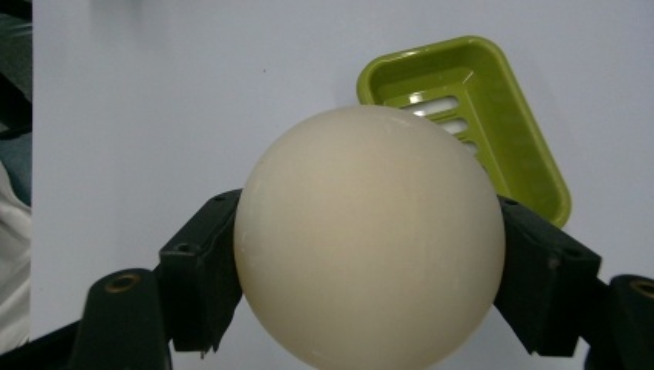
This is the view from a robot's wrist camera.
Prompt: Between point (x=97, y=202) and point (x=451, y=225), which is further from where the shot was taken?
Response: point (x=97, y=202)

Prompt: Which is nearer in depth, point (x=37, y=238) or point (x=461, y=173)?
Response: point (x=461, y=173)

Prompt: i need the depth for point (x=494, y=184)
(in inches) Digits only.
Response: 8.2

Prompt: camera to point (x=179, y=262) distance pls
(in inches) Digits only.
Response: 2.6

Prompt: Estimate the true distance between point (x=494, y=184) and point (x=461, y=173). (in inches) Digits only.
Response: 6.0

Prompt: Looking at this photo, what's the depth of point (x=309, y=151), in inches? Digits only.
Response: 3.0

